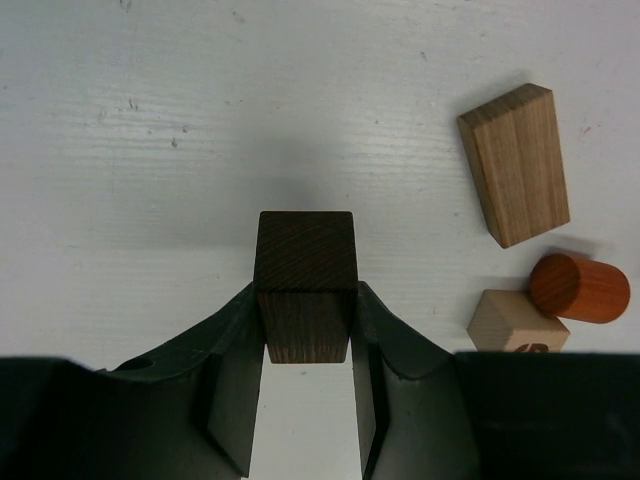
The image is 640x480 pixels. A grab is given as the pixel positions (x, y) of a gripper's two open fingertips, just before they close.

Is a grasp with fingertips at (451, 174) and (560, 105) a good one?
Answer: Yes

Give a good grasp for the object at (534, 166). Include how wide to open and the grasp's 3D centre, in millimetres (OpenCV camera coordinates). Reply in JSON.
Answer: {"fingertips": [[450, 195], [573, 138]], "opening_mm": 53, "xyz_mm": [75, -31, 159]}

